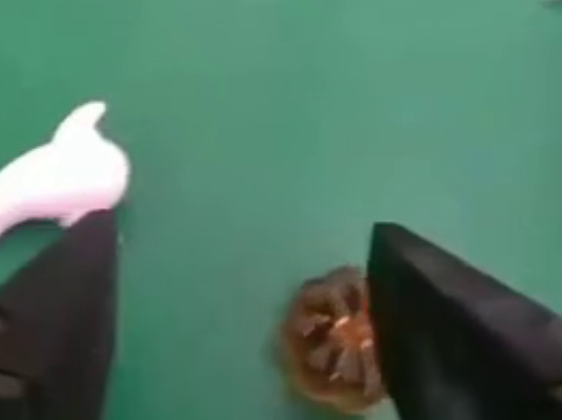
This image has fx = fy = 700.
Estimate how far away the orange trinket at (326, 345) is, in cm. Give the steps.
Physical size ≈ 2.3 cm
Opposite edges: (315, 279), (339, 413)
Size in pixels = √((339 - 315)² + (413 - 279)²) = 136 px
Depth = focal length · physical size / size in pixels = 700 · 2.3 / 136 = 11.8 cm
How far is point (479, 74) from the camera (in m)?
0.15
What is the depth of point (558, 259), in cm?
13.3
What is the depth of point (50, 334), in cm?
6.8
